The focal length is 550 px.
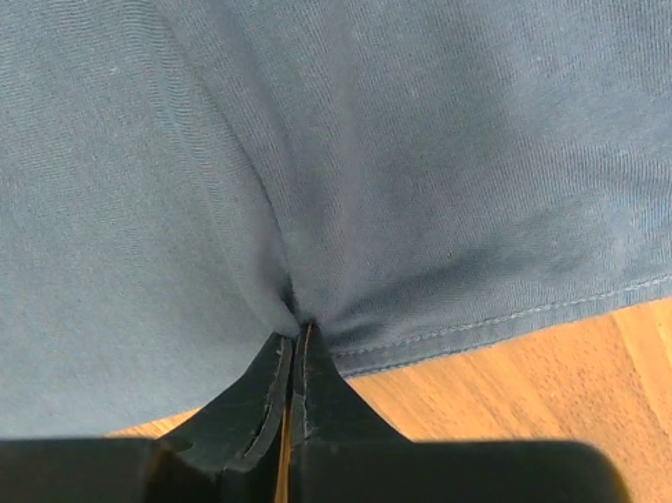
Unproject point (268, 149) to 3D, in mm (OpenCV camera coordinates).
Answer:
(-15, -23, 122)

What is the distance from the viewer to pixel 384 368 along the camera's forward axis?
0.156m

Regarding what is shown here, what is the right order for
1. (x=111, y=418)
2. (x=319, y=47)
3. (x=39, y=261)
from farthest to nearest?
(x=111, y=418), (x=39, y=261), (x=319, y=47)

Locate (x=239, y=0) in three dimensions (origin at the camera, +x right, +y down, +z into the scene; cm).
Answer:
(-1.9, -4.9, 10.6)

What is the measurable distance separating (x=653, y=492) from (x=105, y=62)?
23.6 centimetres

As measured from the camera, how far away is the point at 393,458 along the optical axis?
33 mm

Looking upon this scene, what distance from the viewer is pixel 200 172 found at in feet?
0.407

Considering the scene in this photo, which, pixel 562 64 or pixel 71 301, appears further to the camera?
pixel 71 301

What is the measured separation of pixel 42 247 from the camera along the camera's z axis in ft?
0.429

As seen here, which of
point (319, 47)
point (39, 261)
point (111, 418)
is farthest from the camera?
point (111, 418)

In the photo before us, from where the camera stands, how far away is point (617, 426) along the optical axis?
185mm

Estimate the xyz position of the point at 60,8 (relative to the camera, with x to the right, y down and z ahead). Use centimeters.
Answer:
(-5.4, -4.7, 10.5)

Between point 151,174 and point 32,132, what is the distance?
0.026 meters

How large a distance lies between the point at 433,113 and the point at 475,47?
16mm

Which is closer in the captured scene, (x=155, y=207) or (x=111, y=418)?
(x=155, y=207)

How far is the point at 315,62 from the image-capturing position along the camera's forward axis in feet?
0.371

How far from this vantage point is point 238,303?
0.144m

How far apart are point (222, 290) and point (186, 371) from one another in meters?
0.032

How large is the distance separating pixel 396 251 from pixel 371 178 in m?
0.021

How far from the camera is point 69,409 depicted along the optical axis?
161mm

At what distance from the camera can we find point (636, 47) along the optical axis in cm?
11.5

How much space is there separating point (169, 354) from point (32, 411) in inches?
1.96
